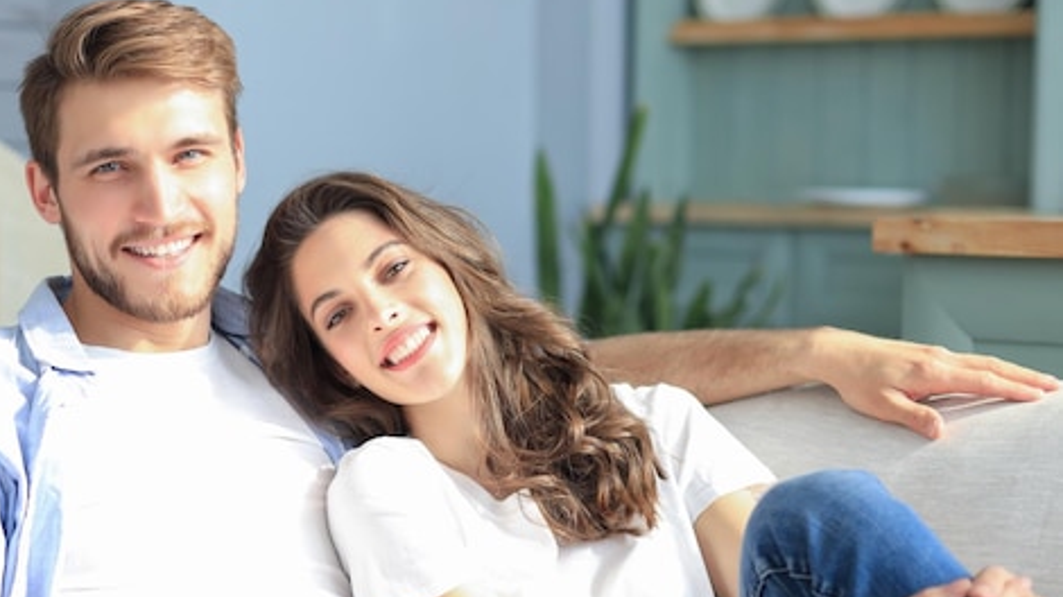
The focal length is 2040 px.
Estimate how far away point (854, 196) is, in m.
5.38
